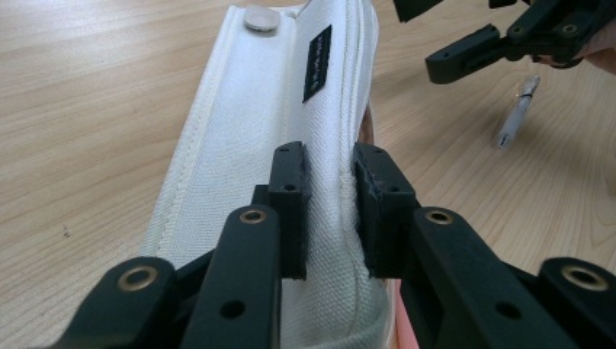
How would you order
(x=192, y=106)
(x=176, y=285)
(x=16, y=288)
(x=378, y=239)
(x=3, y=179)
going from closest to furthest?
1. (x=176, y=285)
2. (x=378, y=239)
3. (x=16, y=288)
4. (x=3, y=179)
5. (x=192, y=106)

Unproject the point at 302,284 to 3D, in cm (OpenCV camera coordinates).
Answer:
(-0.2, 3.3, 9.5)

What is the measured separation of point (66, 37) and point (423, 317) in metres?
0.26

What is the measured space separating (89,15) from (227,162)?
15.8cm

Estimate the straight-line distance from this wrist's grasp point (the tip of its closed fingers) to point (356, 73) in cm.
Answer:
5.8

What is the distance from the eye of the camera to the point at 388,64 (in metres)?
0.28

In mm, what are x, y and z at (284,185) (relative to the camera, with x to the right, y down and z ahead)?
(-7, 3, 86)

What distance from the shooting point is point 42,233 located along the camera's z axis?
0.14 metres

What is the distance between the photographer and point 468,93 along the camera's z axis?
292 millimetres

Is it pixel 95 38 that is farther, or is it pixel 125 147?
pixel 95 38

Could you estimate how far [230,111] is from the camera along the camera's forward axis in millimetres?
194

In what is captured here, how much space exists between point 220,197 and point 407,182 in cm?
10.8

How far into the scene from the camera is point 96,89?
18.9 centimetres

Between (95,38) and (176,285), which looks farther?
(95,38)

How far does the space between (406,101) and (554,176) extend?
13.8 cm

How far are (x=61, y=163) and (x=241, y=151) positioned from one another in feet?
0.30

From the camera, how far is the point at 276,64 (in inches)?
8.66

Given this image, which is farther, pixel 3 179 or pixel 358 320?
pixel 3 179

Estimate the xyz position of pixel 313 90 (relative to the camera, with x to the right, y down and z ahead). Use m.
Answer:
(0.002, -0.038, 0.142)

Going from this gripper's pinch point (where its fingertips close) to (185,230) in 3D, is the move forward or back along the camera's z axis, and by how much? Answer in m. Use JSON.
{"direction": "forward", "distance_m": 0.040}

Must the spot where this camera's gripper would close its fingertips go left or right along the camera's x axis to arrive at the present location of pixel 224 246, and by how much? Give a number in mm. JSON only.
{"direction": "left", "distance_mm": 27}

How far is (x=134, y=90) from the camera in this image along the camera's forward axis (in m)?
0.20

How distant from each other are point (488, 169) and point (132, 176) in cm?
24.5

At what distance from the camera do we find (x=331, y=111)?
0.412 ft

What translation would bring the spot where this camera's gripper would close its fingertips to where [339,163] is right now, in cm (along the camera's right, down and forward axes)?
(0.1, -0.6, -0.3)

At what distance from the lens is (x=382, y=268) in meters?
0.09

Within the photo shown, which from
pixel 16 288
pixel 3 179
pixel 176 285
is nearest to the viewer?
pixel 176 285
